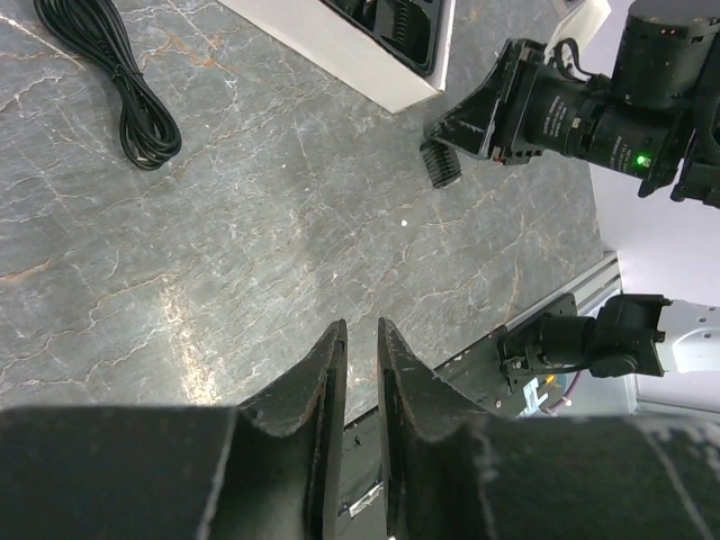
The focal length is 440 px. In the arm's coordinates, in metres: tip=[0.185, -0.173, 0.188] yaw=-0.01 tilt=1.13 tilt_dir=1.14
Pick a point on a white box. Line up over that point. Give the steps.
White box: pixel (306, 25)
Going straight down, the gripper lands at: (183, 320)
Error right in the picture ≈ 0.068 m
Error up in the picture ≈ 0.215 m
Picture right, in the arm's axes = (cos(yaw), sin(yaw)) = (cos(-0.01), sin(-0.01)) = (1.000, -0.010)
Picture up, in the arm's axes = (-sin(yaw), cos(yaw)) = (0.010, 1.000)
Move = error right × picture right + error up × picture up = 0.068 × (1.000, -0.010) + 0.215 × (0.010, 1.000) = (0.070, 0.214) m
New position = tip + move = (0.185, -0.173) + (0.070, 0.214) = (0.255, 0.041) m
Distance to move = √(0.070² + 0.214²) = 0.225 m
Lined up to begin with (within 0.02 m)? 0.225 ≥ 0.02, so no
